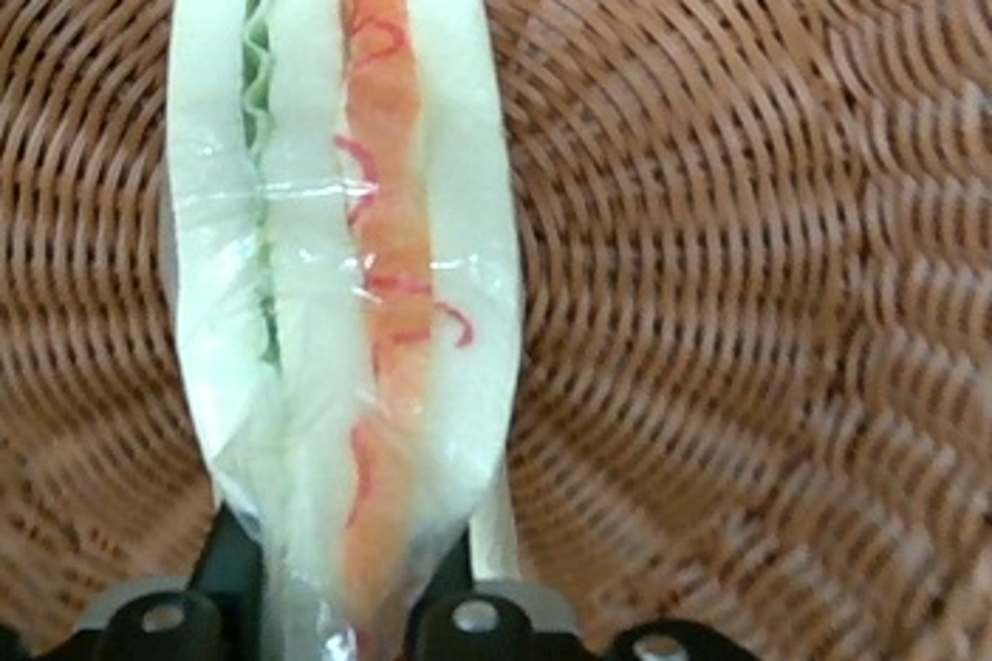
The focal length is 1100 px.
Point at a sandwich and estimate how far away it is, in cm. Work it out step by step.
Pixel: (343, 309)
Edges: (180, 361), (521, 335)
Span in pixels = sqrt((521 - 180)^2 + (361 - 335)^2) = 342 px
Physical span ≈ 4.6 cm
Distance from the camera = focal length * physical span / span in pixels = 1100 * 4.6 / 342 = 14.8 cm
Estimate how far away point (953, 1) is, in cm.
20.4
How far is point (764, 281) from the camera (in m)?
0.248
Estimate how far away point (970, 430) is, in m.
0.223
